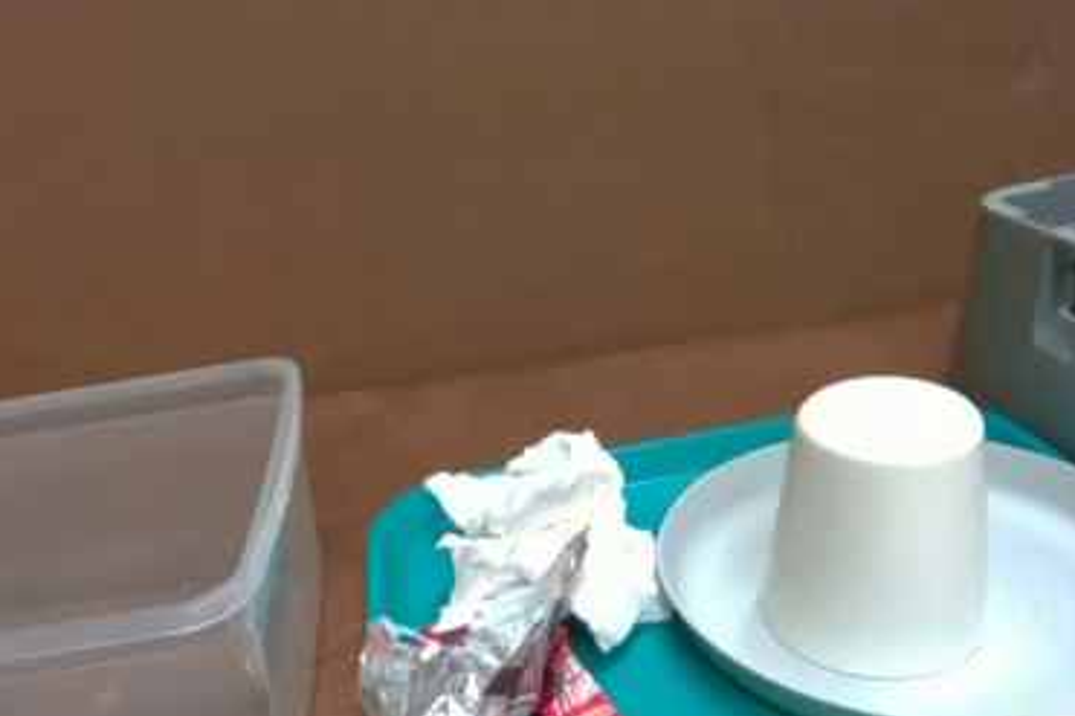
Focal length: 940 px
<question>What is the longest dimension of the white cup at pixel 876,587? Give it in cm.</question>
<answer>10.2</answer>
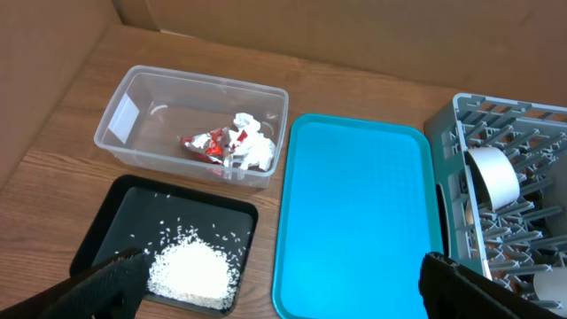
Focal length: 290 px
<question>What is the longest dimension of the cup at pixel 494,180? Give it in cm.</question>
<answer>10.5</answer>
